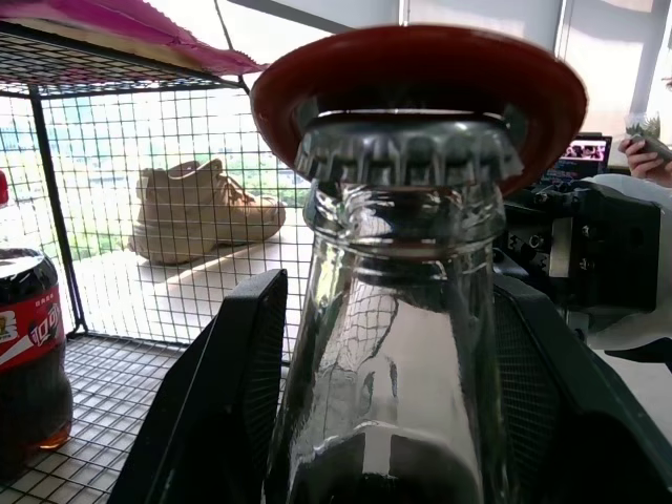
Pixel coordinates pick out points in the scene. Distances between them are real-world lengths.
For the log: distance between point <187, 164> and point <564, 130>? 0.59 m
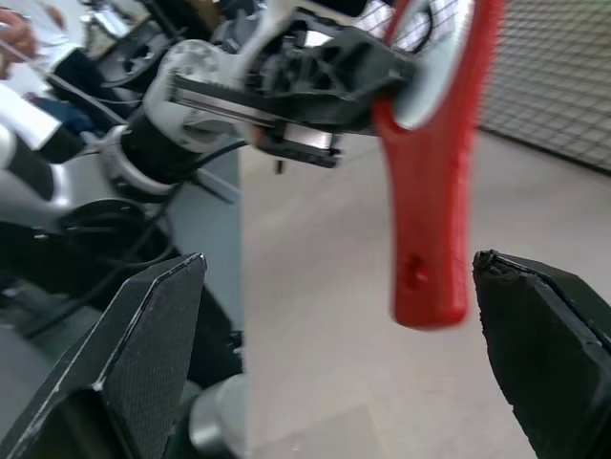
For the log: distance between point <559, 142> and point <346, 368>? 0.19 m
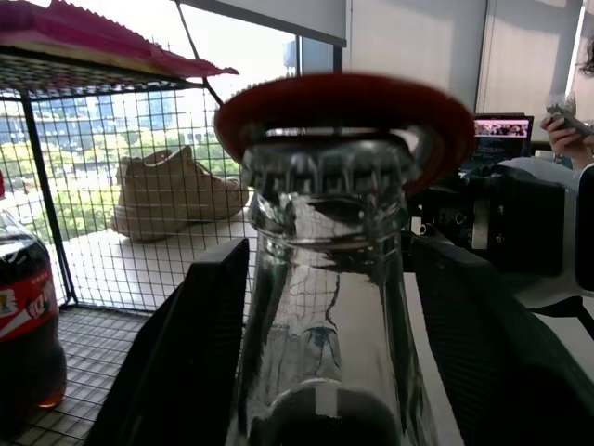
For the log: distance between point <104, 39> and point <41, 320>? 0.16 m
